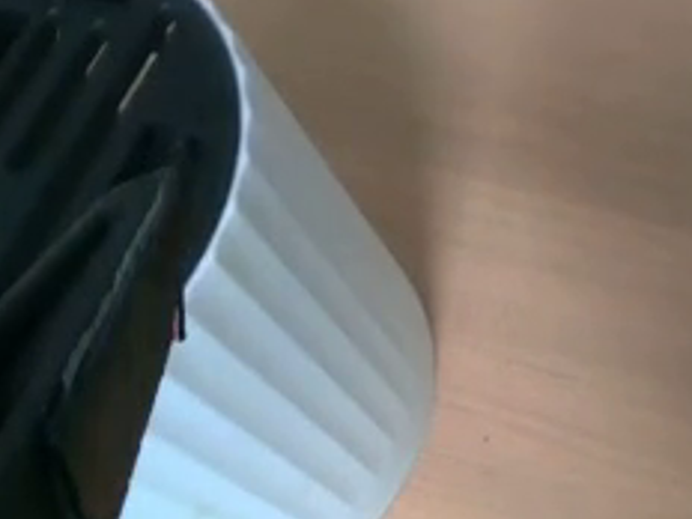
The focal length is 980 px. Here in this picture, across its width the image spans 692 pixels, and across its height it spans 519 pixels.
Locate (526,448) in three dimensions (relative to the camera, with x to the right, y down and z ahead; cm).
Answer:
(7.8, 8.0, 41.2)

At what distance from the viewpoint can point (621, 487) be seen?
0.394 m

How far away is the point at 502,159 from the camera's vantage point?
0.475 metres

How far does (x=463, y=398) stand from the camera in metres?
0.429

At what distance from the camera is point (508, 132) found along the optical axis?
48.0 centimetres

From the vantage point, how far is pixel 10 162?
0.266 metres

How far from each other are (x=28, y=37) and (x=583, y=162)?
0.271 meters

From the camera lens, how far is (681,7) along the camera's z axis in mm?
484

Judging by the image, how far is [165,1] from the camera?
0.889 feet

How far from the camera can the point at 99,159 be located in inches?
10.26

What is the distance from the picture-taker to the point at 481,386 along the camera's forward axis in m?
0.430

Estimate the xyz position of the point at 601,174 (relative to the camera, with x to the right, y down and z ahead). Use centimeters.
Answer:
(12.3, -4.1, 45.6)

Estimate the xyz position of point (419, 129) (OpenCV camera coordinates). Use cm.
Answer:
(3.9, -6.6, 49.7)

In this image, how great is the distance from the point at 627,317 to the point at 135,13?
0.833 ft

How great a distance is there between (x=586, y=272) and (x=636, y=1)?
0.517 ft
